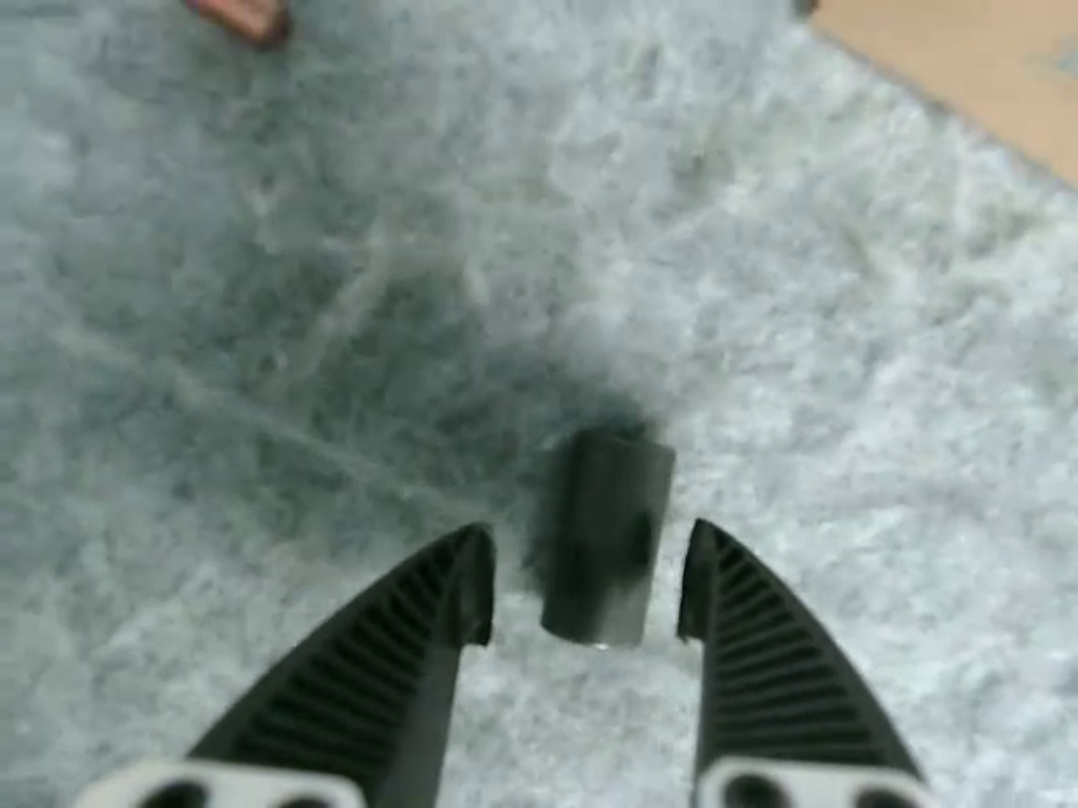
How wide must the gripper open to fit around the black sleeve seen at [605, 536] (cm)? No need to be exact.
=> Around 2 cm, I'd say.
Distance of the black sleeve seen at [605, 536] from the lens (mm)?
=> 123 mm, roughly.
